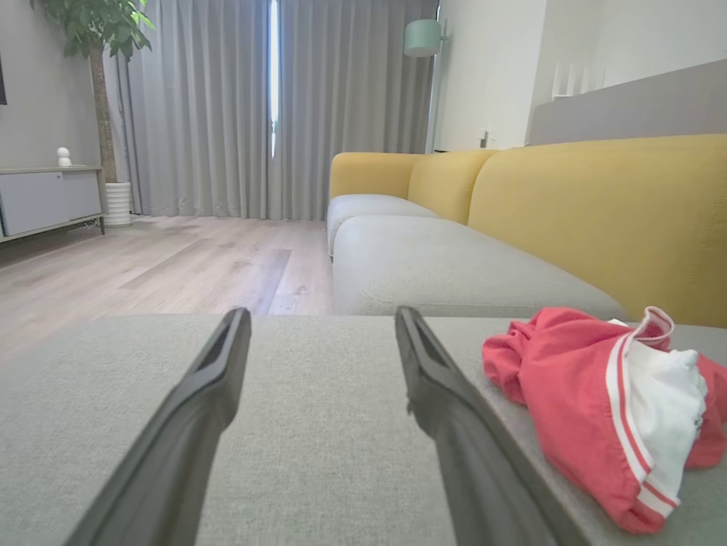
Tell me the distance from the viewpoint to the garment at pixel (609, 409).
26.5 cm.
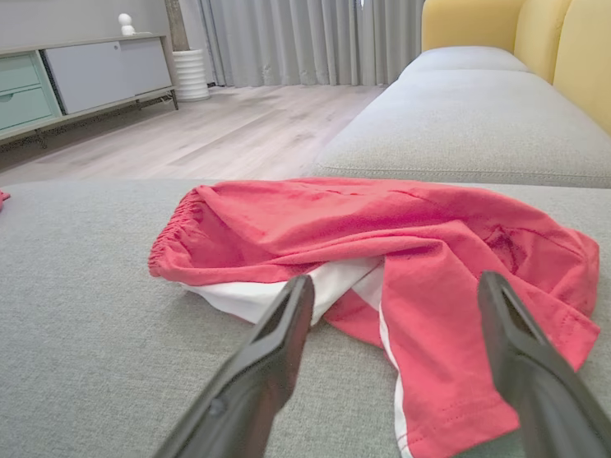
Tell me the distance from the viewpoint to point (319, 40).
365.6 cm.
